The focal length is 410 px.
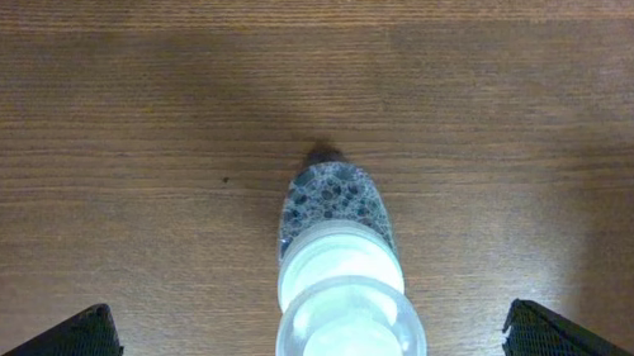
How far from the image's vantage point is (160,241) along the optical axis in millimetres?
261

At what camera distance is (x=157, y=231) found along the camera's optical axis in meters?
0.261

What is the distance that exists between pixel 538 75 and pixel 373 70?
0.332 feet

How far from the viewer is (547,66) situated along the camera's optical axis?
0.821 ft

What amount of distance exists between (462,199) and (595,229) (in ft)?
0.288

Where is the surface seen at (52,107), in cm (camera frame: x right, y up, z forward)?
(-16.5, 4.4, 25.5)

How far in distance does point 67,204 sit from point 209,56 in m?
0.130

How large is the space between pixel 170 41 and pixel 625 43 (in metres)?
0.279

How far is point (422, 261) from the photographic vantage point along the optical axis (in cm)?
26.2

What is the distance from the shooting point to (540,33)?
24.9 centimetres

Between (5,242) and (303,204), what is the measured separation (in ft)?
0.731

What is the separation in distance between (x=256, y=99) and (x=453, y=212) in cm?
14.1

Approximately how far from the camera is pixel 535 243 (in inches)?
10.22

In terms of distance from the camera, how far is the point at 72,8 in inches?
9.87

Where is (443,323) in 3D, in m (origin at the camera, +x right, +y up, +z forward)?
(0.082, -0.094, 0.265)

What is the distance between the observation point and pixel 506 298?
26.3cm

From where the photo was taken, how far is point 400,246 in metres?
0.261

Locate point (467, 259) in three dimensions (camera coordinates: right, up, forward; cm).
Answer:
(9.5, -5.2, 26.1)
